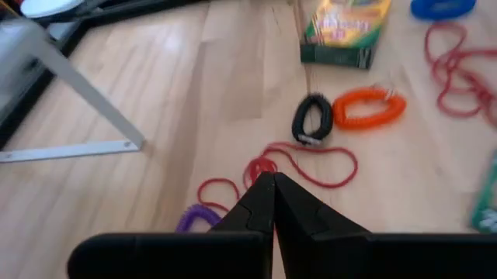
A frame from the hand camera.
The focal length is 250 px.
Which way does the purple coil at 197,211 slide in the picture if it's pulled toward the black coil at 316,100, left or right? Return JSON.
Answer:
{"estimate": "right"}
With image x growing to the right, if the target is the purple coil at 197,211 and the gripper is at the black coil at 316,100, is the error (target x minus gripper x) positive or negative? Return JSON.
Answer:
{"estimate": "negative"}
